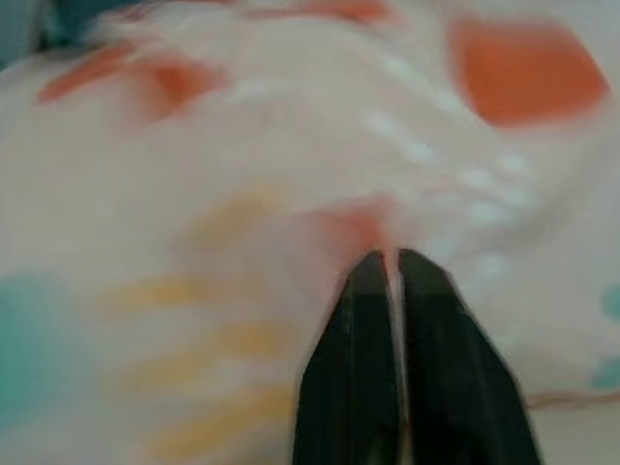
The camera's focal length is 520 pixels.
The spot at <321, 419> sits 6.8 centimeters from the camera.
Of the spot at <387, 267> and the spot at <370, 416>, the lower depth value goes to the spot at <370, 416>.
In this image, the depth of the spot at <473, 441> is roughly 6.5 centimeters.
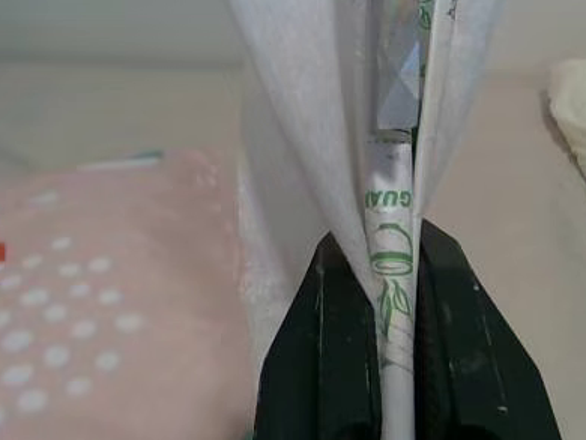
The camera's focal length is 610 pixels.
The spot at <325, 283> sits 7.9 centimeters from the camera.
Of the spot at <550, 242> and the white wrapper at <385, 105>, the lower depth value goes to the white wrapper at <385, 105>.
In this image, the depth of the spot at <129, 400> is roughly 37.1 centimeters.
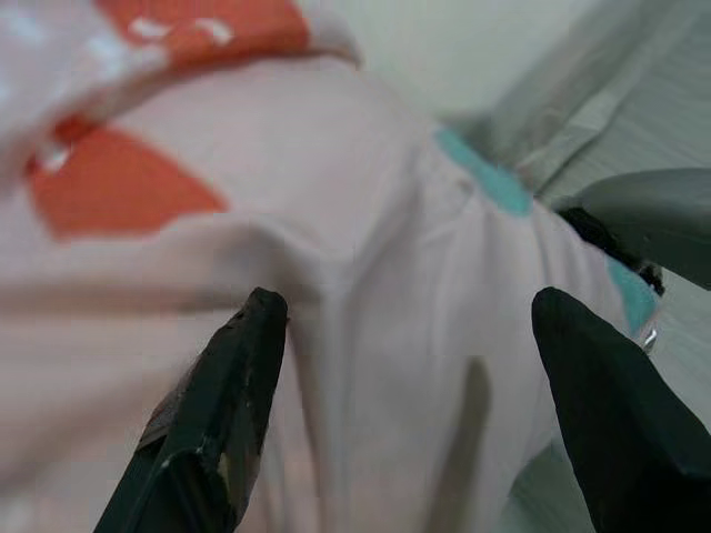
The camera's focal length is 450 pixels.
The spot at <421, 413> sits 13.5 centimeters from the camera.
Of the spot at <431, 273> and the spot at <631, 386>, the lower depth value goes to the spot at <631, 386>.
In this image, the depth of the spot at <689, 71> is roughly 93.2 centimeters.
